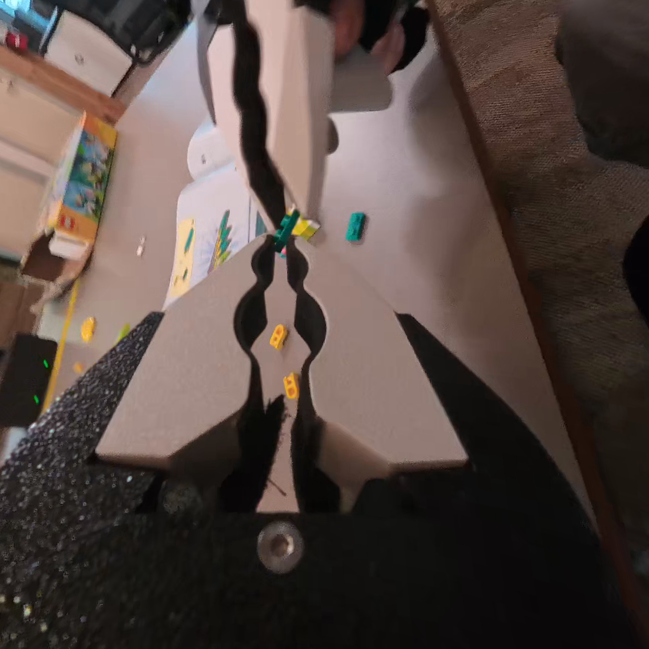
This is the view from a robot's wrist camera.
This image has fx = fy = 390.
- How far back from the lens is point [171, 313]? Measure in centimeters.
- 9.1 cm
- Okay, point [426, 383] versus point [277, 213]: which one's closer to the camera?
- Point [426, 383]
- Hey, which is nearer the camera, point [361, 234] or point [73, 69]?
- Point [361, 234]
